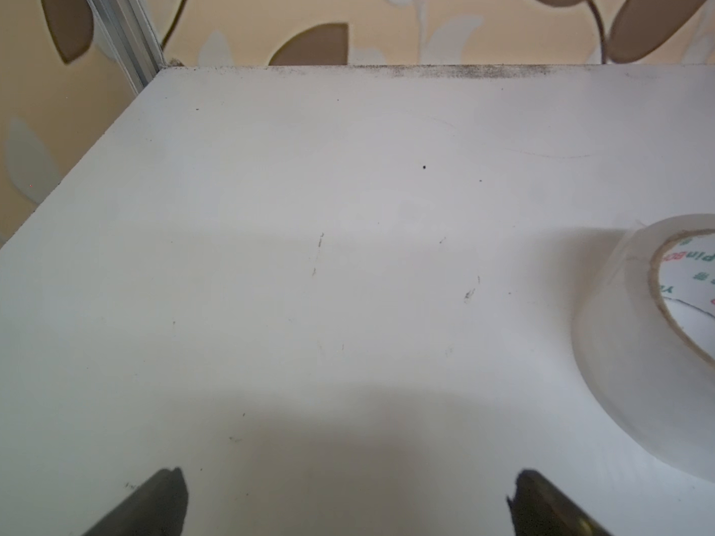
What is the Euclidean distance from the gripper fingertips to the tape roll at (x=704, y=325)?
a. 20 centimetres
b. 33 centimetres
a.
